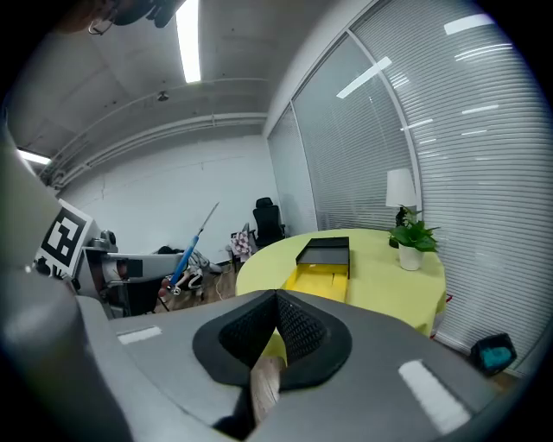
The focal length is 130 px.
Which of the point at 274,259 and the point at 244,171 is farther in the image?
the point at 244,171

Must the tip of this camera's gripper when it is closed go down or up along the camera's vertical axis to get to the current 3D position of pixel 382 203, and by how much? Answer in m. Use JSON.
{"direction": "up", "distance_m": 0.192}

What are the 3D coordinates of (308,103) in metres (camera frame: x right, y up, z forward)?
(0.355, 1.322, 1.127)

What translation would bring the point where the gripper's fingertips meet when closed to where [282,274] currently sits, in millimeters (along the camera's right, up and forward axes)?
(30, -178, 444)

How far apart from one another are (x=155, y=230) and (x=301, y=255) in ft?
9.42

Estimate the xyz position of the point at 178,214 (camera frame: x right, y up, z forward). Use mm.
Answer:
(-1886, 153, 2164)

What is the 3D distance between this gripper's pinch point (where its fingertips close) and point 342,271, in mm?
432

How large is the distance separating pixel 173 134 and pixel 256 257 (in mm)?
2667

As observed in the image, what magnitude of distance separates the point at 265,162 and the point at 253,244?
5.557 feet

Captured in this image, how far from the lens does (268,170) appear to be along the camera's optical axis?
2.63 meters

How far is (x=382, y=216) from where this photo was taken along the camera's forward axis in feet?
2.65

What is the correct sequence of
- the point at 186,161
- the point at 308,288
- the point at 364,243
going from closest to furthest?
the point at 308,288 → the point at 364,243 → the point at 186,161

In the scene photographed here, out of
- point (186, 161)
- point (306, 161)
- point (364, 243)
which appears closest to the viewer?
point (364, 243)

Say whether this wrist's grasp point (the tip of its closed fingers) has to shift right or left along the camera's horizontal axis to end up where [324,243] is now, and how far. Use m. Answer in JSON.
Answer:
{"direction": "right", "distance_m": 0.237}

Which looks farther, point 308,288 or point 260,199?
point 260,199

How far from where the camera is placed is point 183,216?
2.20 metres

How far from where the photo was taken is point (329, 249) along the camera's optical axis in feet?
1.85

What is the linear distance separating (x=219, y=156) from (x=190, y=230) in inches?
61.75

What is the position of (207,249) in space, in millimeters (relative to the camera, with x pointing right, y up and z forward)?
(-1372, -530, 2402)

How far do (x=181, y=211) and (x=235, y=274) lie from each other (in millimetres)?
1568

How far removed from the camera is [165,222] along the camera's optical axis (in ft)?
6.83

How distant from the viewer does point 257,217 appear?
2.58 meters

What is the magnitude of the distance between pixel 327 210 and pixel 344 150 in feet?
2.06

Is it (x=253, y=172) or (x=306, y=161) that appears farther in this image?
(x=253, y=172)

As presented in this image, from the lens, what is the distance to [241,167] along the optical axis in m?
2.47

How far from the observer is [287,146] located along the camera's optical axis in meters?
1.81

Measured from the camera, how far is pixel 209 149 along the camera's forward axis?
7.399 ft
